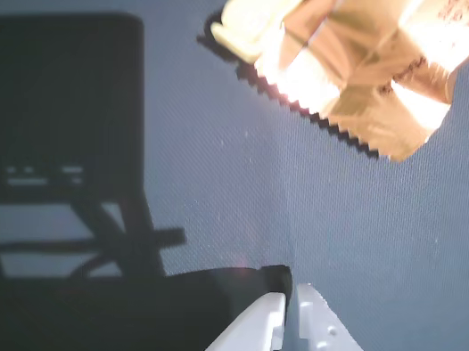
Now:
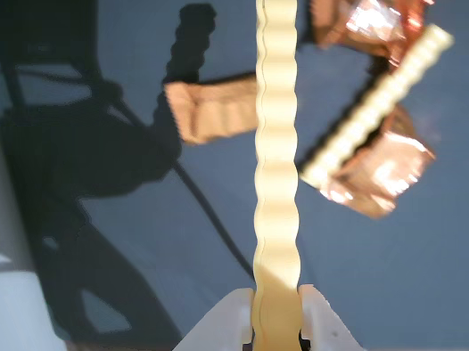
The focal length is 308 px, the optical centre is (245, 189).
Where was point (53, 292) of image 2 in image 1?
out of view
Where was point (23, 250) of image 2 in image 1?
out of view
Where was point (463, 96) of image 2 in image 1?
out of view
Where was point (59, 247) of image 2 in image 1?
out of view
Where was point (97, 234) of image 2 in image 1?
out of view
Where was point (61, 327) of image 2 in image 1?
out of view
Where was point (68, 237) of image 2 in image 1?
out of view
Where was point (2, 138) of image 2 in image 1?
out of view
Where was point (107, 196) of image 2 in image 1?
out of view
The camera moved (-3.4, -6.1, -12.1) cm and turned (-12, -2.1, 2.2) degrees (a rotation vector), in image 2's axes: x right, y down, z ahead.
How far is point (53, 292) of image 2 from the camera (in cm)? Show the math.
In image 1: out of view, so can't triangulate
Estimated depth ≈ 25.2 cm
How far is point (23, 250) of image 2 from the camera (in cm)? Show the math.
In image 1: out of view, so can't triangulate
Estimated depth ≈ 24.3 cm
